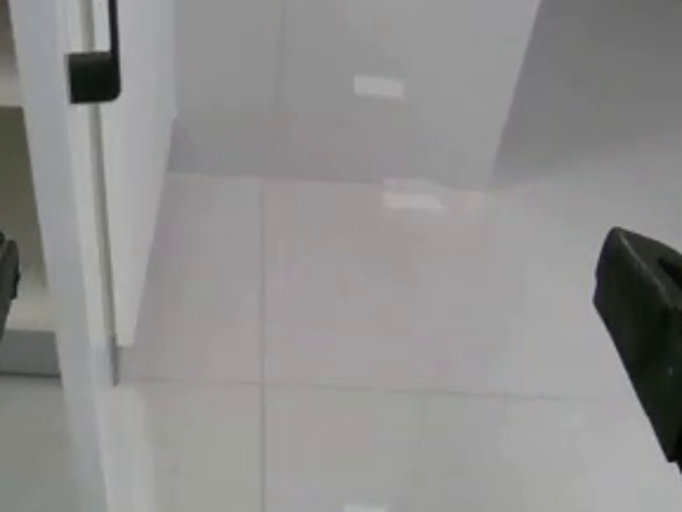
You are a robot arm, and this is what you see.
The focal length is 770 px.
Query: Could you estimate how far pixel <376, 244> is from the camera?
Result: 4.2 feet.
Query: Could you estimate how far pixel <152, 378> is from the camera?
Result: 3.2 feet.
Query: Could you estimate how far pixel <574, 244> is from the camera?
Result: 4.4 feet.
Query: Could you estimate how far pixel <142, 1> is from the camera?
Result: 2.9 feet.
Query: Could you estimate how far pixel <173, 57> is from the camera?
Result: 4.1 feet.
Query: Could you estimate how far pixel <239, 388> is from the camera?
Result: 3.3 feet.
